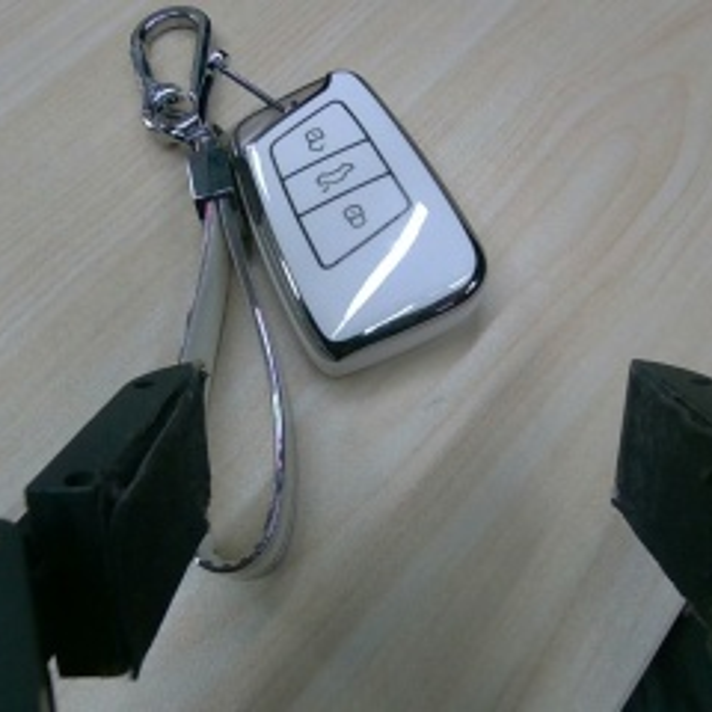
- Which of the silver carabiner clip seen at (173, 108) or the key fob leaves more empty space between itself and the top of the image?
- The key fob
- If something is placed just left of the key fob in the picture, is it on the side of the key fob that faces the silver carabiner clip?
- Yes
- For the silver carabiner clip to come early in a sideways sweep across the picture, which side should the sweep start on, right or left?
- Left
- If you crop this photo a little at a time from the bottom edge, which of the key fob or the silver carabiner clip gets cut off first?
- The key fob
